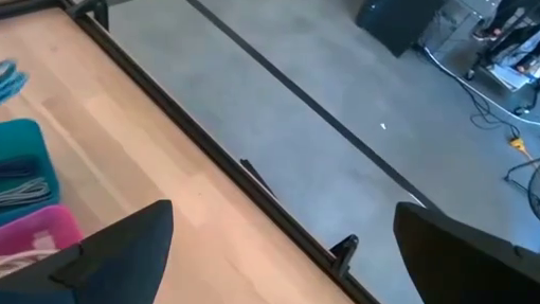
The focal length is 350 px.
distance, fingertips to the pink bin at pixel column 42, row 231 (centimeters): 39.9
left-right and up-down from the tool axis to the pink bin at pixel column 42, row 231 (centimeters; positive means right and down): -26.1, 16.8
